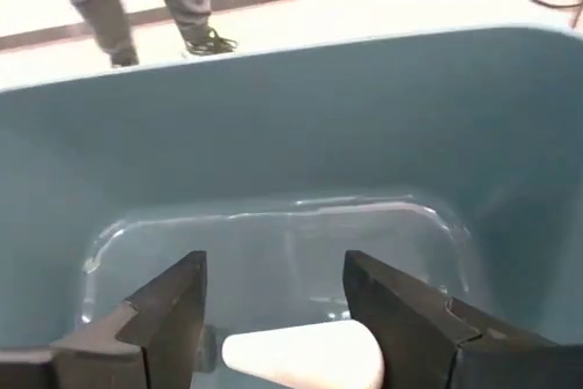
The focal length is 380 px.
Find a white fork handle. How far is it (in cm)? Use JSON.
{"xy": [303, 358], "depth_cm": 8.5}
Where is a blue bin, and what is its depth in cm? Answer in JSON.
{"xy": [263, 152], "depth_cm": 19.2}
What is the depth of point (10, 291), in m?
0.19
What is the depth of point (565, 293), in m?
0.15
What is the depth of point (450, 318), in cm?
6.8
